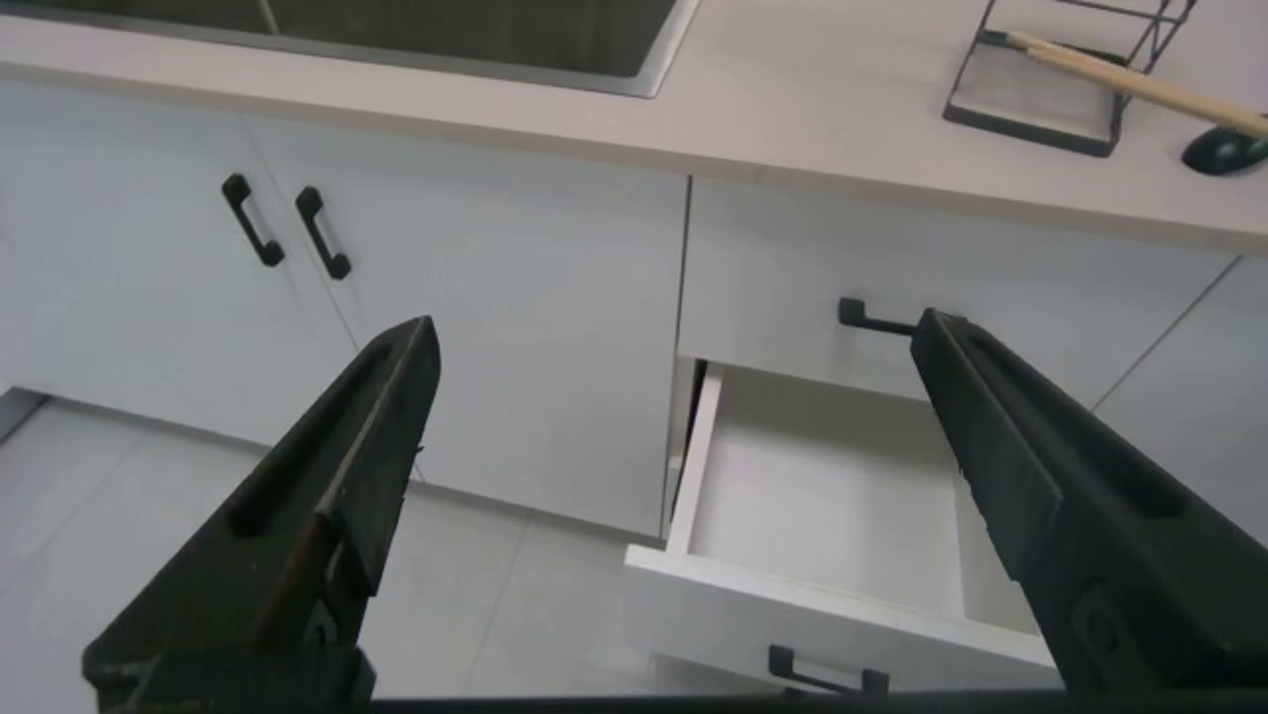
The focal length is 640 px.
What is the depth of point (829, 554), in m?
0.641
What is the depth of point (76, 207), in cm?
63.1
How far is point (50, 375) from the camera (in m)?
0.979
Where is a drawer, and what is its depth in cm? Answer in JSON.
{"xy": [1076, 296], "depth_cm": 43.1}
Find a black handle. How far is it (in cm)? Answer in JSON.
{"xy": [234, 189], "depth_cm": 53.6}
